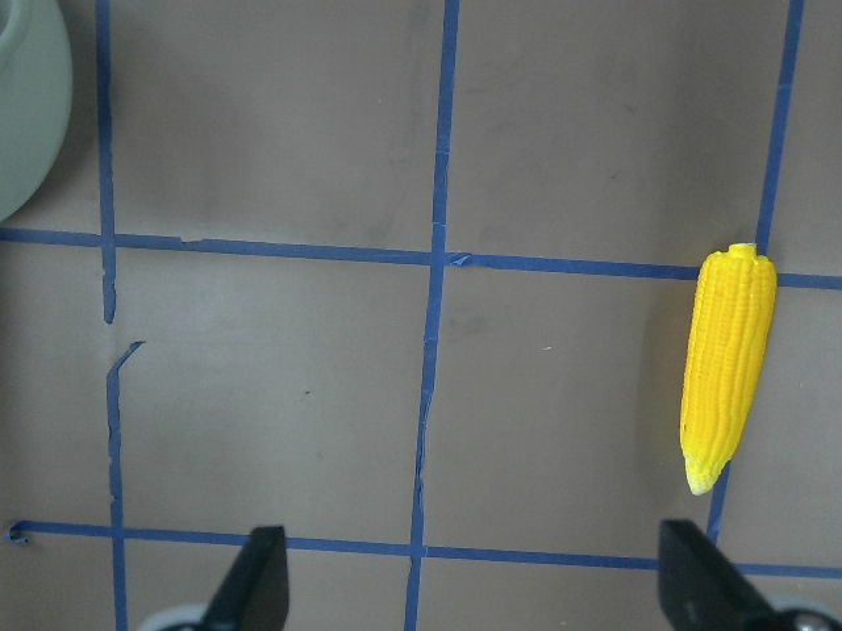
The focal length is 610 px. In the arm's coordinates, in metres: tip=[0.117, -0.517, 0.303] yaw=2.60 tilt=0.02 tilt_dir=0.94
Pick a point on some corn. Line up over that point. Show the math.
Corn: pixel (738, 279)
Going straight down, the gripper lands at: (443, 342)
Gap right in the image ≈ 0.197 m
Gap up in the image ≈ 0.047 m
Image right, in the arm's axes = (cos(yaw), sin(yaw)) = (cos(2.60), sin(2.60)) = (-0.857, 0.516)
Image up, in the arm's axes = (-sin(yaw), cos(yaw)) = (-0.516, -0.857)
Move = gap right × image right + gap up × image up = 0.197 × (-0.857, 0.516) + 0.047 × (-0.516, -0.857) = (-0.193, 0.061) m
New position = tip + move = (0.117, -0.517) + (-0.193, 0.061) = (-0.076, -0.456) m
Distance to move = √((-0.193)² + 0.061²) = 0.202 m
Lined up before moving (within 0.02 m)? 0.202 ≥ 0.02, so no
